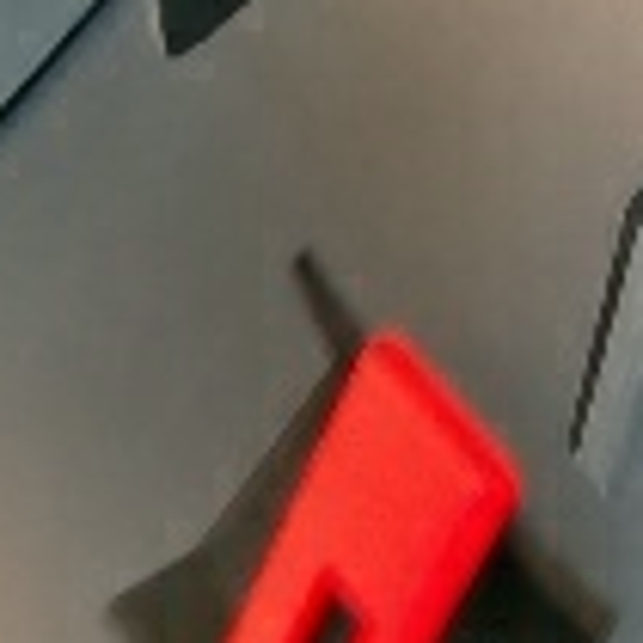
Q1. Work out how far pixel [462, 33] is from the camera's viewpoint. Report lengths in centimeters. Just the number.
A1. 38.3

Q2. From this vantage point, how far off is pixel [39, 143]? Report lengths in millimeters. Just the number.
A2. 408

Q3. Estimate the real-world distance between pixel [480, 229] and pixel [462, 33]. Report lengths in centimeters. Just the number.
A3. 6.5

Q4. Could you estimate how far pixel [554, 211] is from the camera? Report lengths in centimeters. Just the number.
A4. 35.5

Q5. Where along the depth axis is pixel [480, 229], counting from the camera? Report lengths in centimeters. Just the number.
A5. 35.9

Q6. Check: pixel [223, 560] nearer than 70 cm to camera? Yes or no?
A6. Yes.

